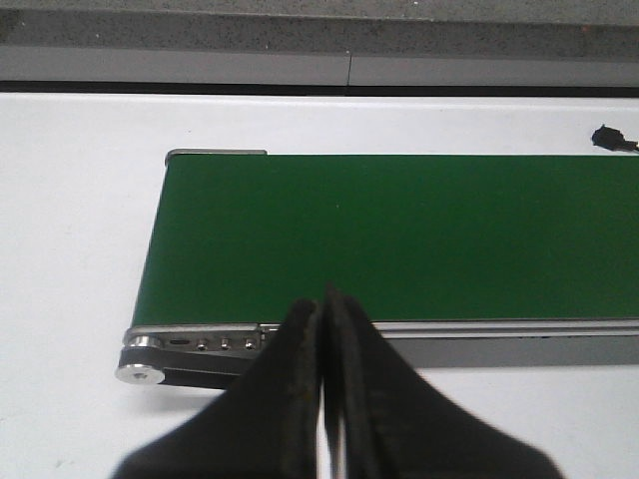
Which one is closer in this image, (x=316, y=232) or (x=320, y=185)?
(x=316, y=232)

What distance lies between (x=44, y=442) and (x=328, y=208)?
0.242 meters

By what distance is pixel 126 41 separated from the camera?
1.640ft

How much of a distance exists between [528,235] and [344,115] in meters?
0.257

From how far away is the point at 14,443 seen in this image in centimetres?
31.6

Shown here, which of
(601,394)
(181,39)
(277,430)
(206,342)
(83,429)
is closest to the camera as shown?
(277,430)

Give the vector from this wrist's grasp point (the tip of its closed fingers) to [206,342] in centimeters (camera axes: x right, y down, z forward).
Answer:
(-6.9, 4.2, 18.3)

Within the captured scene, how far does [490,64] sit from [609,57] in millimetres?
123

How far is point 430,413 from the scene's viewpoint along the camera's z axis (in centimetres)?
6.5

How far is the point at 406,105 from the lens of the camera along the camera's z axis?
1.839 feet

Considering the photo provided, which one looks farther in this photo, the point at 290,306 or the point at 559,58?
the point at 559,58

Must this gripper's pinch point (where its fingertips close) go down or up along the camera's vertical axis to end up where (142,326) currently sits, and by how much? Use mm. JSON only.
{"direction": "down", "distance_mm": 31}

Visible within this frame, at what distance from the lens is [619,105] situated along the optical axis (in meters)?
0.580

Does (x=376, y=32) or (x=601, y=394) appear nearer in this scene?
(x=601, y=394)

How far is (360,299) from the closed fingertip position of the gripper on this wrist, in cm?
20.2

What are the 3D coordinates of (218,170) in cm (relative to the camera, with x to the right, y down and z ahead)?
(-7.9, -3.8, 38.2)

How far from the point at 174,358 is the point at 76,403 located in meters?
0.101

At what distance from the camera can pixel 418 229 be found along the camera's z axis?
1.168 feet

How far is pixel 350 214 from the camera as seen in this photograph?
36.2 centimetres

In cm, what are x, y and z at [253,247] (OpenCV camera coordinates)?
(-4.6, 2.0, 33.8)

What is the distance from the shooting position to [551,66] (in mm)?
541

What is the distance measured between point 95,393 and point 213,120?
0.295 meters

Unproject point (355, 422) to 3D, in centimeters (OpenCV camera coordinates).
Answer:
(0.5, 2.6, 6.4)

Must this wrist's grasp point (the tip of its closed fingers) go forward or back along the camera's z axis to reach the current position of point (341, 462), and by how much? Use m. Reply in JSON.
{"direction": "back", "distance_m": 0.030}

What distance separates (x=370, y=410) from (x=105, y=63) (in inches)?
21.55

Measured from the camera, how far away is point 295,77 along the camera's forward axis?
0.549 meters

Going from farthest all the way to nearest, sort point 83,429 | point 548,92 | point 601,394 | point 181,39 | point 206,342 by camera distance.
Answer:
point 548,92 > point 181,39 > point 601,394 > point 83,429 > point 206,342
